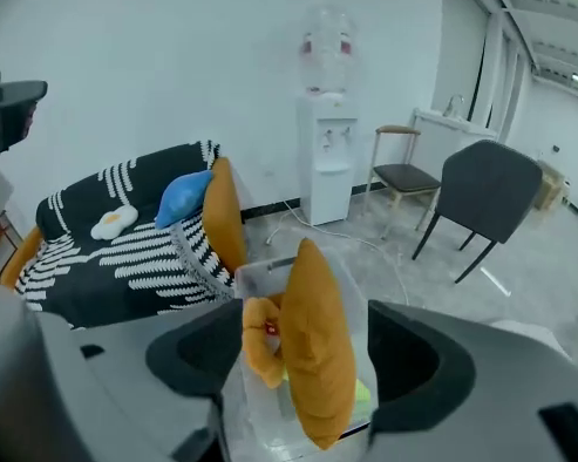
1. What distance is the spot at (423,128) from the camera at? Tell me briefly.
Roughly 110.5 centimeters.
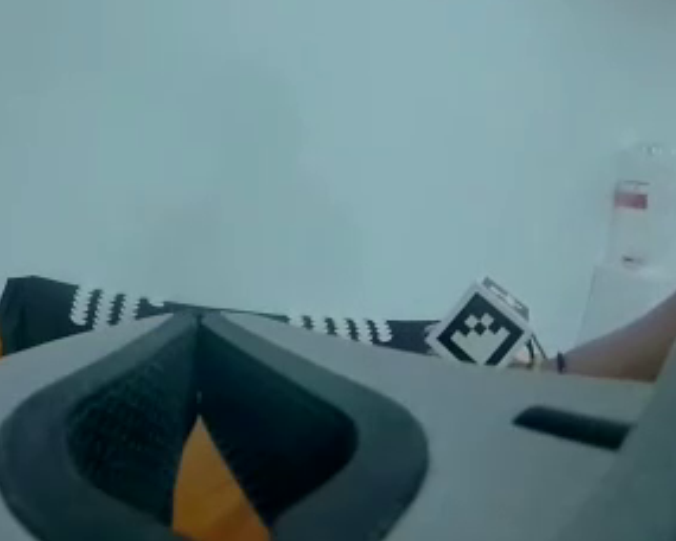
2. What distance is the spot at (432,74) from the camera at? Tell me briefly.
Roughly 100.7 centimeters.
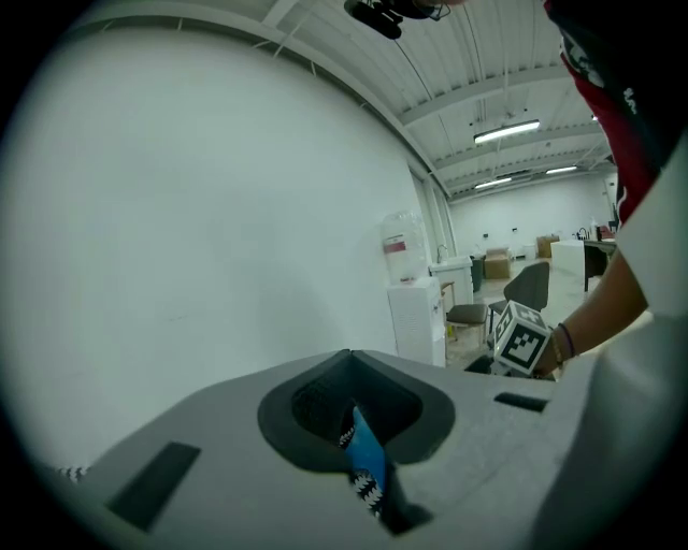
3. What distance is the spot at (286,252) from the camera at? Tell me briefly.
Roughly 58.0 centimeters.
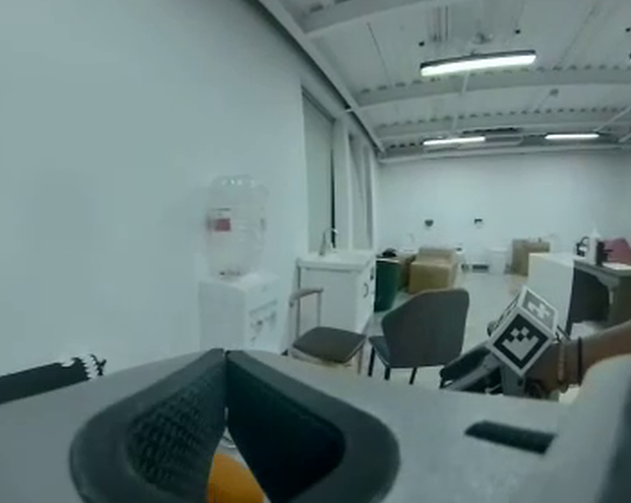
4. What distance is the spot at (241,207) from the camera at? Tell me briefly.
Roughly 112.1 centimeters.
